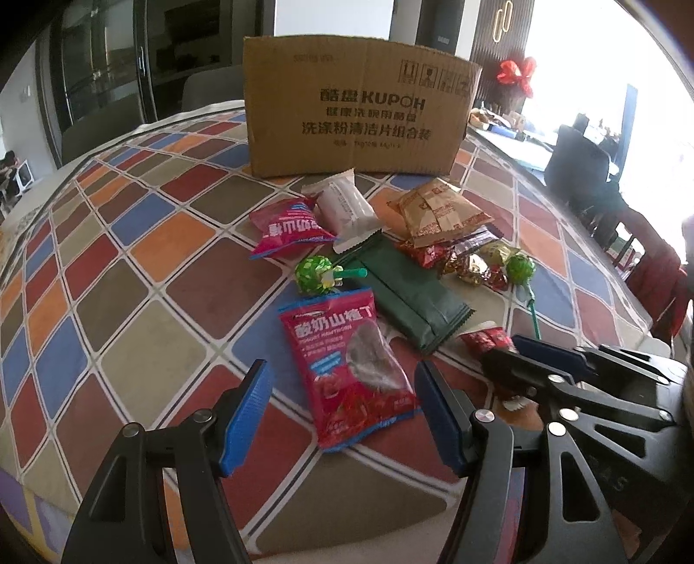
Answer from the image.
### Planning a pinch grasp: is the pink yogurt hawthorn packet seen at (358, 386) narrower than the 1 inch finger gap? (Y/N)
N

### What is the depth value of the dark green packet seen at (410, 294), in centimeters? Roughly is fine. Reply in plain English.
The dark green packet seen at (410, 294) has a depth from the camera of 16 centimeters.

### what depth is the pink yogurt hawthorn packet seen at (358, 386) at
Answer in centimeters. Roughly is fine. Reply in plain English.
The distance between the lens and the pink yogurt hawthorn packet seen at (358, 386) is 12 centimeters.

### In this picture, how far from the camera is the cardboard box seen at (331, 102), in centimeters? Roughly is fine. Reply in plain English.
The distance from the camera to the cardboard box seen at (331, 102) is 19 centimeters.

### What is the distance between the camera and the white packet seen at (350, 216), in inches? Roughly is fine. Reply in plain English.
Along the camera's viewing axis, the white packet seen at (350, 216) is 7 inches out.

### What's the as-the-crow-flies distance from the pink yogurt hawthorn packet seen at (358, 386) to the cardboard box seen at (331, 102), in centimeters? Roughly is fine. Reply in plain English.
A string stretched from the pink yogurt hawthorn packet seen at (358, 386) to the cardboard box seen at (331, 102) would measure 22 centimeters.

